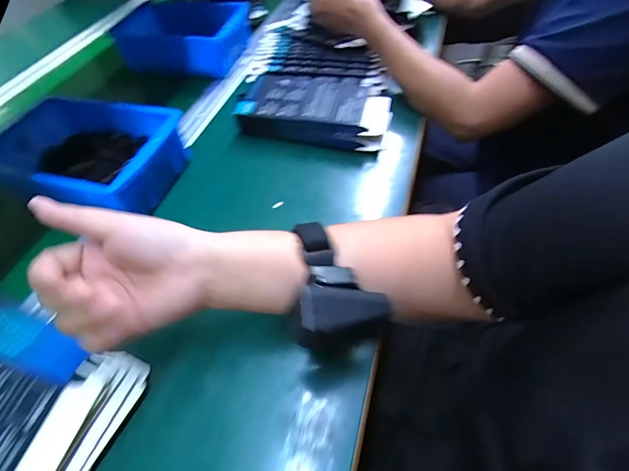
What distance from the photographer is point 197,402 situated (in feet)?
0.87

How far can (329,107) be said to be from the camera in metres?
0.43

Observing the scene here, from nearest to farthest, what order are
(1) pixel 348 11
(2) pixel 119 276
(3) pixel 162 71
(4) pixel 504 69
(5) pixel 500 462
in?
(5) pixel 500 462, (2) pixel 119 276, (4) pixel 504 69, (1) pixel 348 11, (3) pixel 162 71

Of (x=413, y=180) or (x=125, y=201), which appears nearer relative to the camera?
(x=125, y=201)

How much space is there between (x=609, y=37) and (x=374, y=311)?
374 mm

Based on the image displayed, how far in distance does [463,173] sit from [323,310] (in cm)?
61.2

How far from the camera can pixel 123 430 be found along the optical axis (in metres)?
0.25

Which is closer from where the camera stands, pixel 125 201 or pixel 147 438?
pixel 147 438

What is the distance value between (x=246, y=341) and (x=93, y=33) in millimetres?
730

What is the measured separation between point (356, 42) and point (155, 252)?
0.46 meters

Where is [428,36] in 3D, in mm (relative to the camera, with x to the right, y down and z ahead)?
(220, -384, 641)

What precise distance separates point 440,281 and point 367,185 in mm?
195

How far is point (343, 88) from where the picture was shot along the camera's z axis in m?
0.46

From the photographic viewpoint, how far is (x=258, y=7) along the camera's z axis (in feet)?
2.17

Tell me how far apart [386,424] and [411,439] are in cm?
2.6

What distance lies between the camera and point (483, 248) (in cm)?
23.4

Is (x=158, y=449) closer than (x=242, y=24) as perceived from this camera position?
Yes

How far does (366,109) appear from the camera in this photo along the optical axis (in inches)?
18.78

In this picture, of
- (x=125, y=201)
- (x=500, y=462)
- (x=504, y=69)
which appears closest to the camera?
(x=500, y=462)

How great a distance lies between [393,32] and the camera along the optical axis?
0.45 meters

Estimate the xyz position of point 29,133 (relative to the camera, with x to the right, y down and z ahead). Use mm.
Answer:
(-353, -126, 411)

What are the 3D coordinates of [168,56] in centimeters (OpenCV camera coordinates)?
(-23.2, -28.5, 53.1)

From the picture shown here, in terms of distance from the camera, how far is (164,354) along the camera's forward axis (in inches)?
10.95
